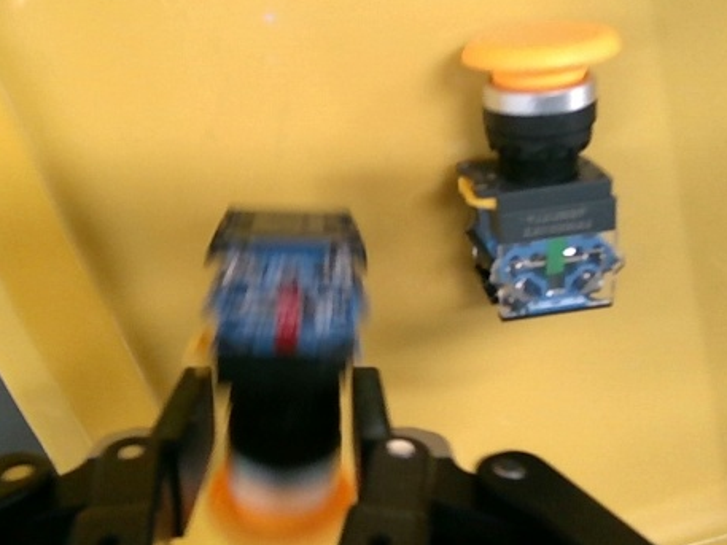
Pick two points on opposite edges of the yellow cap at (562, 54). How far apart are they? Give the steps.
Real size ~ 3.9 cm
Edges: (464, 63), (619, 50)
Size in pixels = sqrt((619 - 464)**2 + (63 - 50)**2) = 156 px
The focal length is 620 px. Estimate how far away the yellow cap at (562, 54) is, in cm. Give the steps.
Distance = focal length * real size / size in pixels = 620 * 3.9 / 156 = 15.5 cm
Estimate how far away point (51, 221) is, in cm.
18.5
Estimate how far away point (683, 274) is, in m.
0.206
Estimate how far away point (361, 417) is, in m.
0.133
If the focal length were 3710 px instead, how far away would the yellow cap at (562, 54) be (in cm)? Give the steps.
Distance = focal length * real size / size in pixels = 3710 * 3.9 / 156 = 92.8 cm
